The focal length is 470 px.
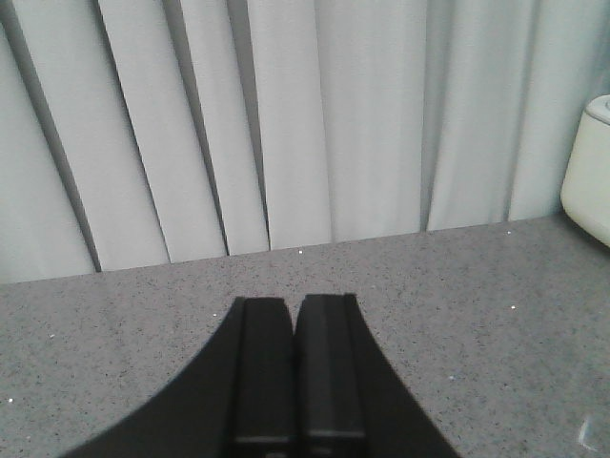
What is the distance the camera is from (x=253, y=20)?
1.741 feet

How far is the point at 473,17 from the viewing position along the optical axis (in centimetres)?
56.3

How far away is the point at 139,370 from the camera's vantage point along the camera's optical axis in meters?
0.50

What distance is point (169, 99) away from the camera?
559mm

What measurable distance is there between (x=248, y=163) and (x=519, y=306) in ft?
1.20

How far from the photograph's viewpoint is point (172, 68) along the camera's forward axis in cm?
54.7

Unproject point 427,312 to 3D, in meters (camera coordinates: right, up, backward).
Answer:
(0.154, -0.119, -0.549)

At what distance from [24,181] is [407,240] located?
514 millimetres

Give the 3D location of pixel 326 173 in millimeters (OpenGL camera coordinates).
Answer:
(44, 50, -641)

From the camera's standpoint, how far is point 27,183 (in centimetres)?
59.5

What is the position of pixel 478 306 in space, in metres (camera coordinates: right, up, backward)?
(0.214, -0.112, -0.551)

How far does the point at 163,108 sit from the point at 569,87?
0.52 metres

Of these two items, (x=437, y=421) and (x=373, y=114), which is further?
(x=373, y=114)

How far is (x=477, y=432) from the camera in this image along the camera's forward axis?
1.351ft

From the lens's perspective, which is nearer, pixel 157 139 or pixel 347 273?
pixel 157 139

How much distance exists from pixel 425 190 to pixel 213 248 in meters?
0.32

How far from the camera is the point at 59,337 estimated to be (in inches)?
21.74

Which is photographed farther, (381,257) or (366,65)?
(381,257)

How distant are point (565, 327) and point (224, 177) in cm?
43.0

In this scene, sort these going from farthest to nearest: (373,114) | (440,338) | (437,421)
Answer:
(373,114) → (440,338) → (437,421)

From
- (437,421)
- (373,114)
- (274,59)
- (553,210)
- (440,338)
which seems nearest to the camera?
(437,421)

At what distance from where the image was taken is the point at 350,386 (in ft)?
0.27

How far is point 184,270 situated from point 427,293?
1.061 feet
